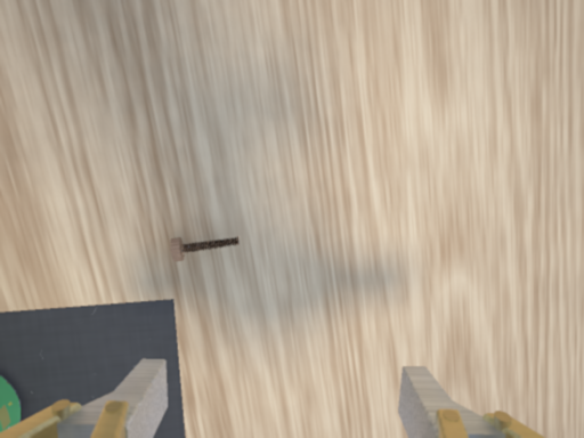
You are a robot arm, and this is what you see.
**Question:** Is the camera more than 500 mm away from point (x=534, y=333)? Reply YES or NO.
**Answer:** NO.

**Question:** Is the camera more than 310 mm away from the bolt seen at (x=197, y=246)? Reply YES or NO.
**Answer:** NO.

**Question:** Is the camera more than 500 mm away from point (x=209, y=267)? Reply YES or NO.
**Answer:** NO.

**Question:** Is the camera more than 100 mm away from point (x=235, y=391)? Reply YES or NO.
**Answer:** YES.

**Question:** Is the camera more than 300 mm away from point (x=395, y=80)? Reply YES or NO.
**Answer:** NO.

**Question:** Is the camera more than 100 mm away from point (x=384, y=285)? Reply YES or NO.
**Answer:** YES.

